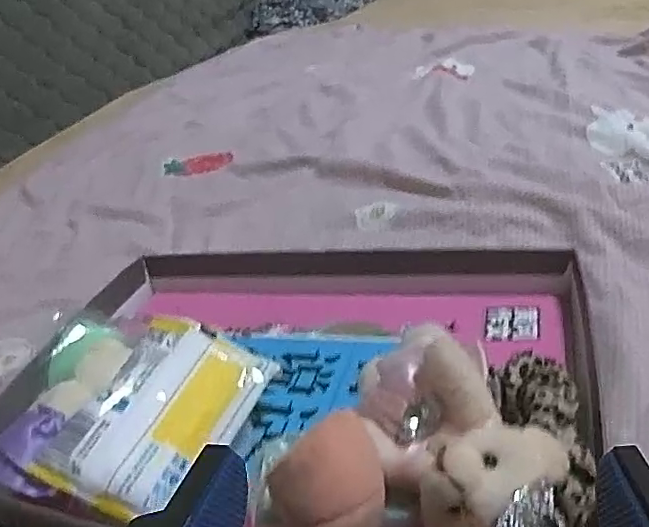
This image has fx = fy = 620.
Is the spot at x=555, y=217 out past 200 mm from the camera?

Yes.

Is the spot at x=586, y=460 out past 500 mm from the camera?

No.

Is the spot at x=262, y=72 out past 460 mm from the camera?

Yes.

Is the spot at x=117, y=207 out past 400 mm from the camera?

Yes.

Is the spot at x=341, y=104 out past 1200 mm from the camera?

No.

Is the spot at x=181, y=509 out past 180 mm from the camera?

No.

